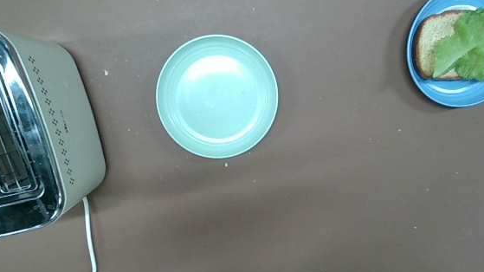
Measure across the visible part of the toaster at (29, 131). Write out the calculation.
Physical size ≈ 24.3 cm
Edge pixels: (29, 38), (29, 229)
Apparent size = 229 − 38 = 191 px
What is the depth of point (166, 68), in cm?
53.7
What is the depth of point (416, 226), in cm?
63.4
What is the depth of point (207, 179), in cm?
59.9
